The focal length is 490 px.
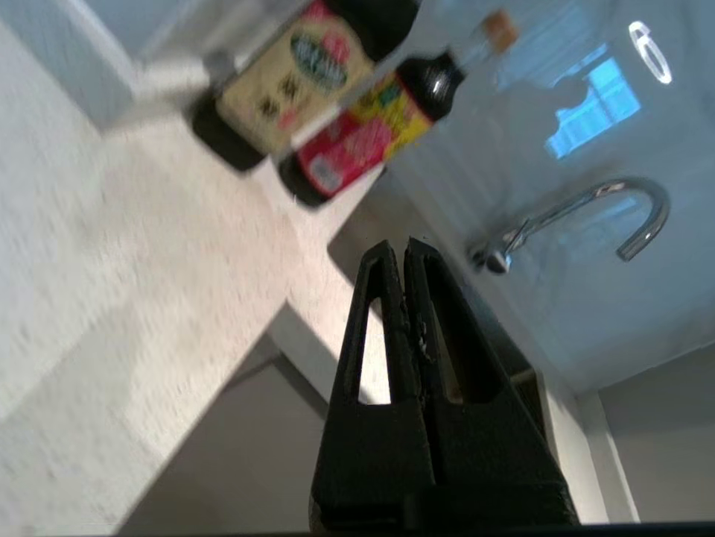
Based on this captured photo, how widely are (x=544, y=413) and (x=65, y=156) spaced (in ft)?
2.704

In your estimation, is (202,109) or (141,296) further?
(202,109)

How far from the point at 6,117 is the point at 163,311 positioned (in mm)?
139

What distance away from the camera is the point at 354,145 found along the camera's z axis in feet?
1.462

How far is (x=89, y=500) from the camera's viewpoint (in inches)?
8.21

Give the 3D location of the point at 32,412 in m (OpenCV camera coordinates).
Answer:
(-0.142, 0.063, 0.211)

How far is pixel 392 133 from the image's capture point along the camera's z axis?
1.421 feet

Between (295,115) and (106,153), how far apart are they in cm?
14.5

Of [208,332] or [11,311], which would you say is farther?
[208,332]

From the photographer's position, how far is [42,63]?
0.995 feet

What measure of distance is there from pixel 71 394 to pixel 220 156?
0.244 metres

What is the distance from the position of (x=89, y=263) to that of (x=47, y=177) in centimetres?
5.6

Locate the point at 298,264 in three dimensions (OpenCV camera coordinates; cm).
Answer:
(-5.1, -0.3, 41.8)

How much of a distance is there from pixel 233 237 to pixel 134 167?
8.3 centimetres

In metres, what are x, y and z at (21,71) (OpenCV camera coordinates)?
(-0.204, -0.119, 0.297)

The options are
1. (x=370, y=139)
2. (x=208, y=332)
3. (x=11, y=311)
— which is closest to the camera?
(x=11, y=311)

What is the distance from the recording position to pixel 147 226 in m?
0.316

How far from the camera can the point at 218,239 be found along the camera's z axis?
36.0 cm

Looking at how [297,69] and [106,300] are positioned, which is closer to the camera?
[106,300]

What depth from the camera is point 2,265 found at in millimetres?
233

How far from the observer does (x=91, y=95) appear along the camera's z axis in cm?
31.2

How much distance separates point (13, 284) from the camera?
0.761 feet

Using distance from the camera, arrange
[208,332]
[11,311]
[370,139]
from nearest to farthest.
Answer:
[11,311] < [208,332] < [370,139]
